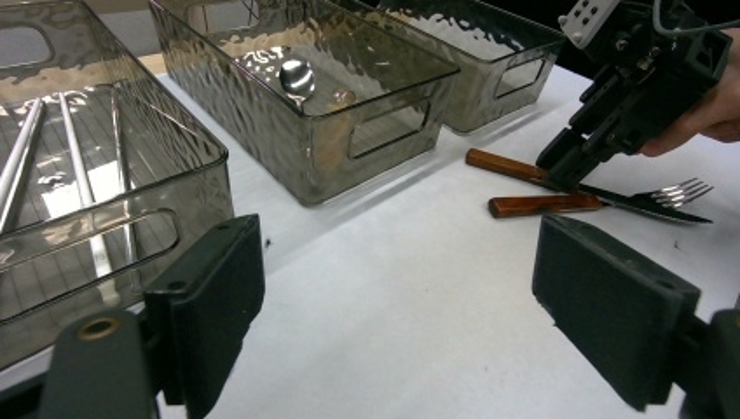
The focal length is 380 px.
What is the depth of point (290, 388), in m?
0.19
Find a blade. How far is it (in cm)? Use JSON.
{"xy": [623, 201], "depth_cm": 31.8}
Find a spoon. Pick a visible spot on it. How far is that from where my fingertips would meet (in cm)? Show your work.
Where the fingertips would meet: pixel (402, 234), depth: about 11.4 cm
Spoon: pixel (297, 74), depth: about 37.8 cm
Ahead = object depth - fingertip depth = 37.8 - 11.4 = 26.4 cm
Right of the fingertips: about -8.2 cm
Down from the fingertips: about -14.3 cm
Straight-line distance = sqrt(ahead^2 + right^2 + down^2) = sqrt(26.4^2 + (-8.2)^2 + (-14.3)^2) = 31.1 cm
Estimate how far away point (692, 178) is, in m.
0.37
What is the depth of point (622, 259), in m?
0.07
